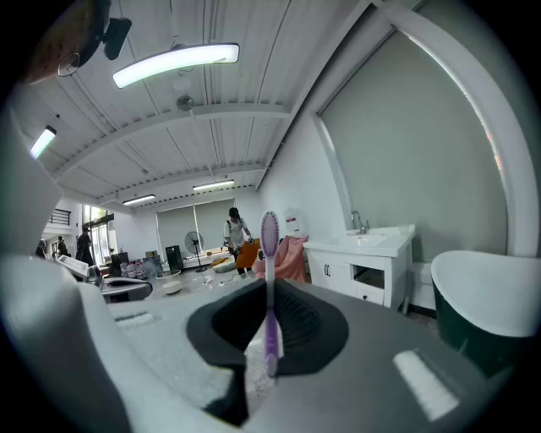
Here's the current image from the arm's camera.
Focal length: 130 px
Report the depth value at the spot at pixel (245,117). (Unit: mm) about 1773 millimetres
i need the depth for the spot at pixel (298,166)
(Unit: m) about 2.14 metres
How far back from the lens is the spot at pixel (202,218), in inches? about 175 inches
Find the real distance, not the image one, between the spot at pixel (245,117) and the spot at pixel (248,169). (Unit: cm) about 158 centimetres
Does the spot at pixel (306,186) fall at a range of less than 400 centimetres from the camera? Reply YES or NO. YES
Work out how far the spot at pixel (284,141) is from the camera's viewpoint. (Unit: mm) about 2420 millimetres
